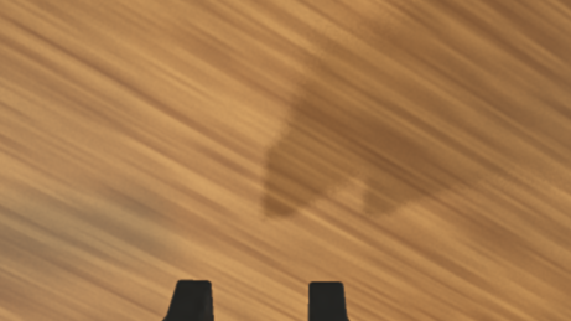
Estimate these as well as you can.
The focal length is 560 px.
Given 20 cm, is the spot at pixel [117, 156] nearer the camera than that? Reply YES or NO.
YES
Are the camera and the spot at pixel [279, 315] separated by more than 20 cm? Reply YES or NO.
NO
Say whether the spot at pixel [401, 74] is located less than 8 cm from the camera that shot this. Reply YES or NO.
NO
What's the z-distance of the spot at pixel [508, 124] from the camera (centimetres)?
about 15.6 cm
Is the spot at pixel [382, 154] out past 7 cm from the camera? Reply YES or NO.
YES
camera to the spot at pixel [63, 45] distance pls
Measure in centimetres.
about 14.7 cm
